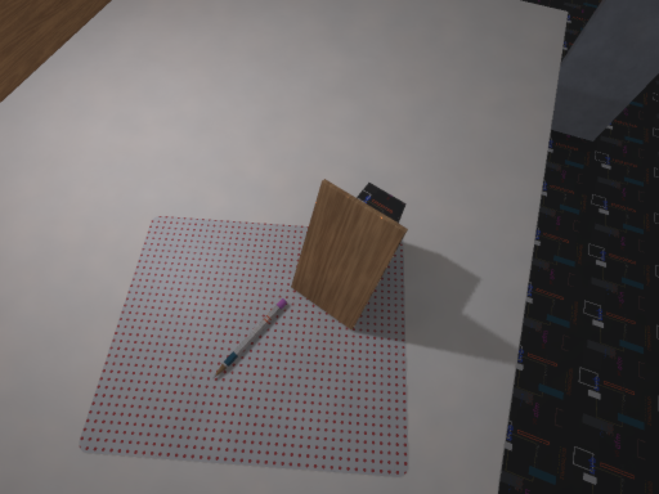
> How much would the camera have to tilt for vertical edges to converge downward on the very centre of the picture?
26 degrees
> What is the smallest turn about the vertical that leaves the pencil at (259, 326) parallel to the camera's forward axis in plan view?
37 degrees
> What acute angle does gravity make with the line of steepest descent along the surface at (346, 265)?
23 degrees
